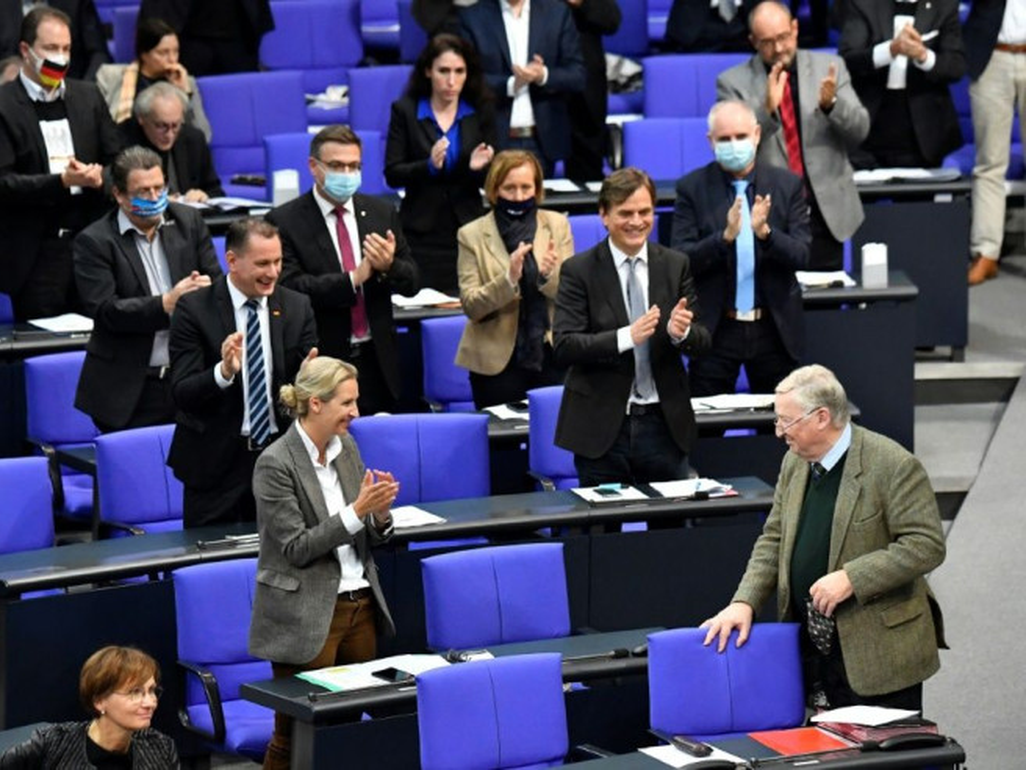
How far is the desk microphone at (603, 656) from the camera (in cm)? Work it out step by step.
Opposite edges: (563, 659), (630, 652)
Actual size parallel to the image plane ≈ 18.9 cm
Size in pixels = sqrt((630 - 563)^2 + (659 - 652)^2) = 67 px
Focal length ≈ 4660 px
Distance = focal length * actual size / size in pixels = 4660 * 18.9 / 67 = 1314.5 cm
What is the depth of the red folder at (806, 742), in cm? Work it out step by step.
Opposite edges: (748, 735), (853, 747)
Actual size parallel to the image plane ≈ 27.6 cm
Size in pixels = sqrt((853 - 748)^2 + (747 - 735)^2) = 106 px
Distance = focal length * actual size / size in pixels = 4660 * 27.6 / 106 = 1213.4 cm
